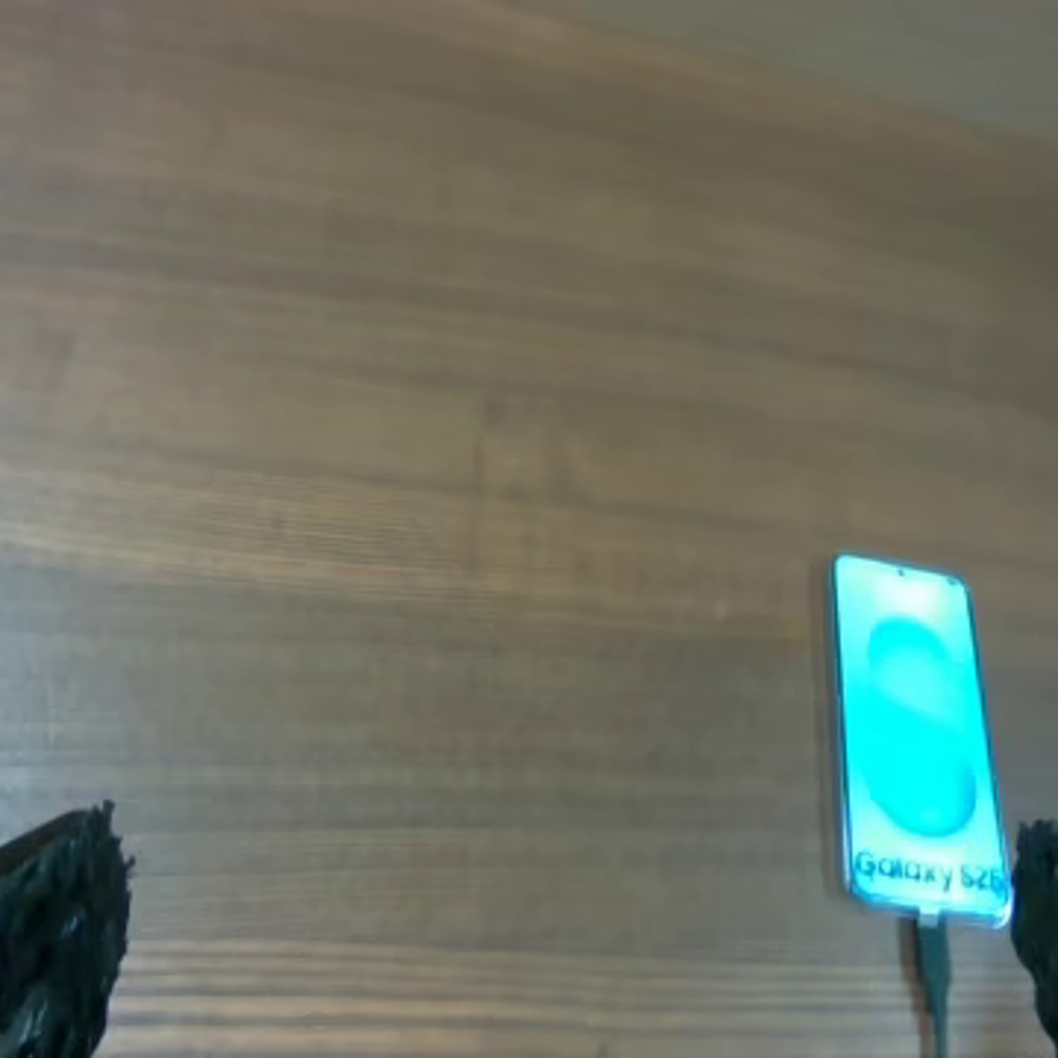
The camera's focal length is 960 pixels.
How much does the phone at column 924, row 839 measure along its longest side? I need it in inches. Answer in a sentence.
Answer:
Measured along its longest side, the phone at column 924, row 839 is about 5.8 inches.
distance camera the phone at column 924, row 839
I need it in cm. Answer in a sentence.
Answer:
The range from the camera to the phone at column 924, row 839 is 36.9 centimetres.
